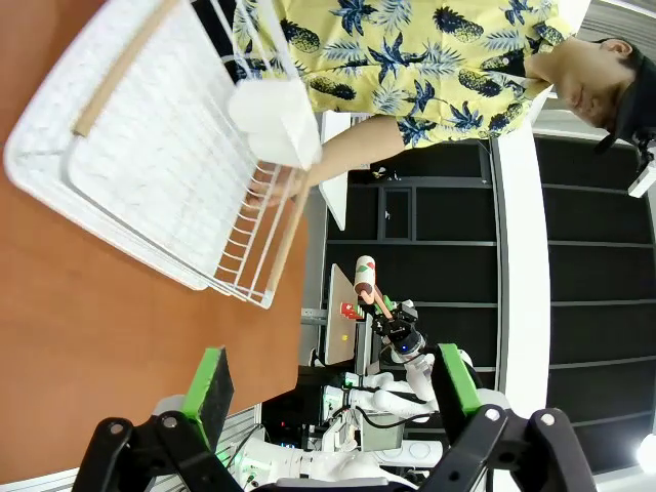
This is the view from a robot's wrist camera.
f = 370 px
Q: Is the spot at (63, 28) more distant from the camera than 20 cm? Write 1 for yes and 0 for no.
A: 1
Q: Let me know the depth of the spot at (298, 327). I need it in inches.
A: It's roughly 49.1 in from the lens.
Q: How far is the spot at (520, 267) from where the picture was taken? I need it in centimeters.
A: Maybe 291.4 cm.
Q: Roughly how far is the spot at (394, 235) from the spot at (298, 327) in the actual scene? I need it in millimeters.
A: I'd say 2241 mm.
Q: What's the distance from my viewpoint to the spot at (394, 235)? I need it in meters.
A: Roughly 3.336 m.
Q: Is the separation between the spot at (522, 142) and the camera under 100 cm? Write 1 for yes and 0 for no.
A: 0
